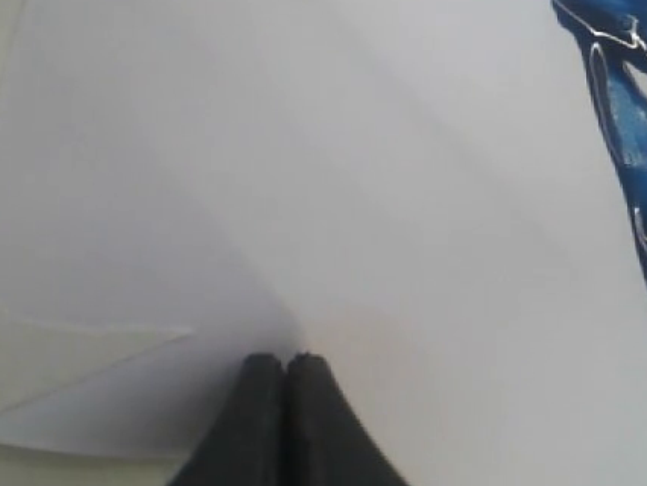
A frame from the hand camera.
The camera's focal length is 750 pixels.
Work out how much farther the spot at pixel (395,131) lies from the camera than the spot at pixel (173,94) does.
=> 2.1 centimeters
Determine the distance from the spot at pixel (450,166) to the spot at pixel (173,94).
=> 5.9 centimeters
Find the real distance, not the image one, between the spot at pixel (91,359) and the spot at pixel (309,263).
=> 4.2 centimeters
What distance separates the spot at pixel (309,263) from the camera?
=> 13.9 centimeters
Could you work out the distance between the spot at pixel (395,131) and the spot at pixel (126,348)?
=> 6.6 centimeters
